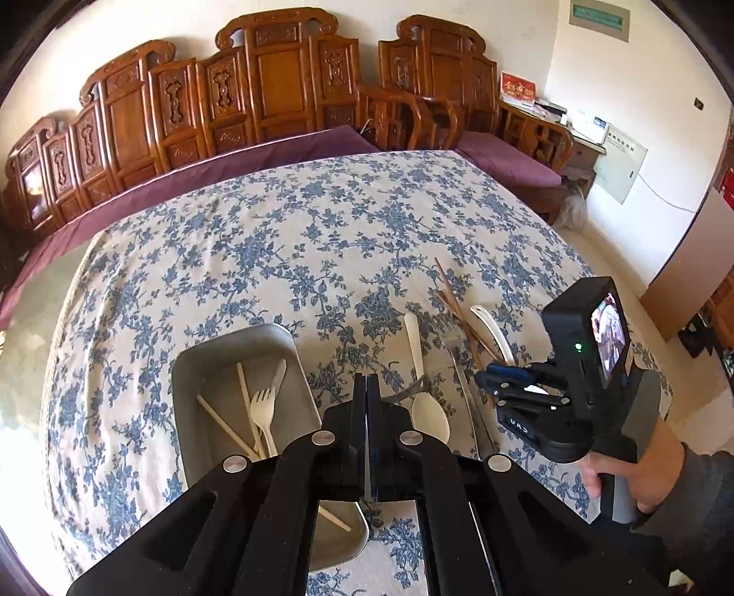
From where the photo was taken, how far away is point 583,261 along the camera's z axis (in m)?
0.418

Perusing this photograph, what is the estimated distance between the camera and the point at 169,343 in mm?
284

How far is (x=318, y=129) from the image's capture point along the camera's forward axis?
41.05 inches

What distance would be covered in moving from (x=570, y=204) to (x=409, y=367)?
172.7 centimetres

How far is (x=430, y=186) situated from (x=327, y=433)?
549mm

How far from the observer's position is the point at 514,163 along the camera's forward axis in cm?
90.7

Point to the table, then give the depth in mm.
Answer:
(321, 220), 432 mm

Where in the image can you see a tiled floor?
[620,275]

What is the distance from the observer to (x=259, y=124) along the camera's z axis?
940 millimetres

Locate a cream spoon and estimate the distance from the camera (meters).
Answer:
[429,413], 0.247 meters

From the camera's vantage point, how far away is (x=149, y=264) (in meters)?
0.366

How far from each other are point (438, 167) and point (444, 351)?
49.7cm

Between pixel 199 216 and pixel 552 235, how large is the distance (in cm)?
68.8

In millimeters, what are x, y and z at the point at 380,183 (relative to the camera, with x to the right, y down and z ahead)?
(28, -255, 519)

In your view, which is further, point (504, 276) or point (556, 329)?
point (504, 276)

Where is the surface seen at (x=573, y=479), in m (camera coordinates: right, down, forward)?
(0.222, 0.179, 0.200)

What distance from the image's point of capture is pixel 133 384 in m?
0.244

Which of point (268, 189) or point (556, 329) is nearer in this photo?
point (556, 329)

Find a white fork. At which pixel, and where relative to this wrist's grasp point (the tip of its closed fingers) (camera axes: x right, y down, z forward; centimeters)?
(264, 404), offset (-9.1, 4.8, 10.2)

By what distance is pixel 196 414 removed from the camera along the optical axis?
22.4 centimetres

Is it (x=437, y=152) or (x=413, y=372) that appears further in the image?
(x=437, y=152)

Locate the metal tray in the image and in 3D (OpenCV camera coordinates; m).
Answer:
[230,342], at (-0.128, 0.028, 0.242)
